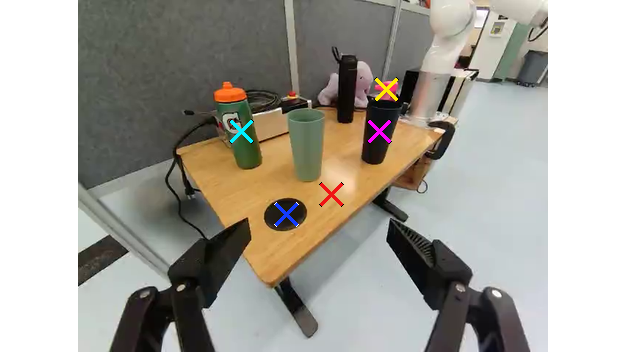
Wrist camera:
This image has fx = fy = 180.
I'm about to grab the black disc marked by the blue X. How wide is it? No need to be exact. 9 centimetres
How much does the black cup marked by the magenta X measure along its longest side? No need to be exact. 18 centimetres
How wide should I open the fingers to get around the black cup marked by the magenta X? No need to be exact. 7 centimetres
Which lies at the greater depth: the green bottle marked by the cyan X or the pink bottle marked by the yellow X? The pink bottle
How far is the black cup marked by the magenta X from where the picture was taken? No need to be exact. 47 centimetres
